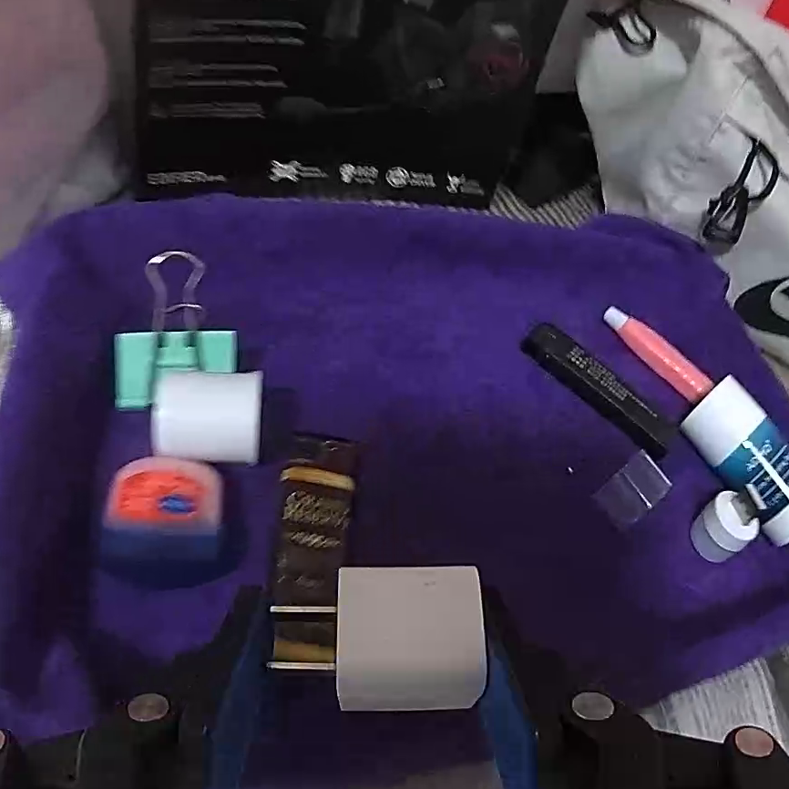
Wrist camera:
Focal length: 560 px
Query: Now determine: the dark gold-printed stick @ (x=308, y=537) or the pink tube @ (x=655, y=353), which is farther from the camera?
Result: the pink tube
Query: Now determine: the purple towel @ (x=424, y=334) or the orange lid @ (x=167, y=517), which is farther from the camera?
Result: the purple towel
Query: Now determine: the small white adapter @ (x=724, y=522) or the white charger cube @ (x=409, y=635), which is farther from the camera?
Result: the small white adapter
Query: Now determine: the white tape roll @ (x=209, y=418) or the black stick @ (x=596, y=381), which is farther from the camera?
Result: the black stick
